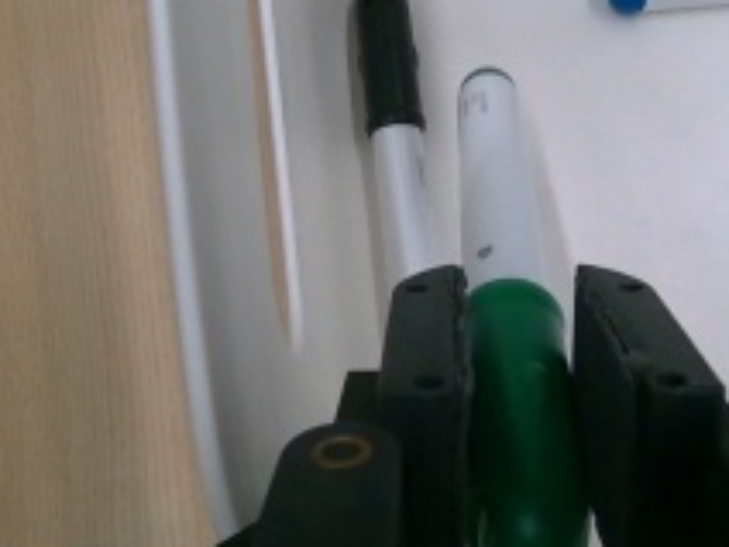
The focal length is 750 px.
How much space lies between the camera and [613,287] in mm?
92

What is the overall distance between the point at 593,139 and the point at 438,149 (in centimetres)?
4.8

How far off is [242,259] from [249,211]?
1.5 cm

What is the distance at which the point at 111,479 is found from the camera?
0.22 metres

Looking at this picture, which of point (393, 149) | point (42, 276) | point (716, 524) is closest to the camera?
point (716, 524)

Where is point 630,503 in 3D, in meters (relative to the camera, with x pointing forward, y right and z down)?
(0.073, 0.027, 0.023)

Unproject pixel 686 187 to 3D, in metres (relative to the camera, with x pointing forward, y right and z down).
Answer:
(0.219, 0.099, -0.026)

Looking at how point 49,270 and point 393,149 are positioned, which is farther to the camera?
point 49,270

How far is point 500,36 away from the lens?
0.750ft

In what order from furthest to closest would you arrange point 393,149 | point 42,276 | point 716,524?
point 42,276, point 393,149, point 716,524

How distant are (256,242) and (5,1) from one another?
110 mm

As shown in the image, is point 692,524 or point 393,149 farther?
point 393,149

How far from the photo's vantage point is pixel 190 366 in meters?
0.22

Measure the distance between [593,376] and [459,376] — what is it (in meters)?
0.02

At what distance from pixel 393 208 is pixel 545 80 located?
68 millimetres

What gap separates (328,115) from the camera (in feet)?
0.75

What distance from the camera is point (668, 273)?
0.22 meters

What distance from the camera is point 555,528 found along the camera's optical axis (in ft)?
0.27

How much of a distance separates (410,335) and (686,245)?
161mm

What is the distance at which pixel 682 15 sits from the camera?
0.23 meters

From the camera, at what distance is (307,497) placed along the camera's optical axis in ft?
0.21

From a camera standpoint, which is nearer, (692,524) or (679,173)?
(692,524)

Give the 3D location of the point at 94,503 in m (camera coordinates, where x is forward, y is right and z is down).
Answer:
(0.217, -0.074, 0.064)
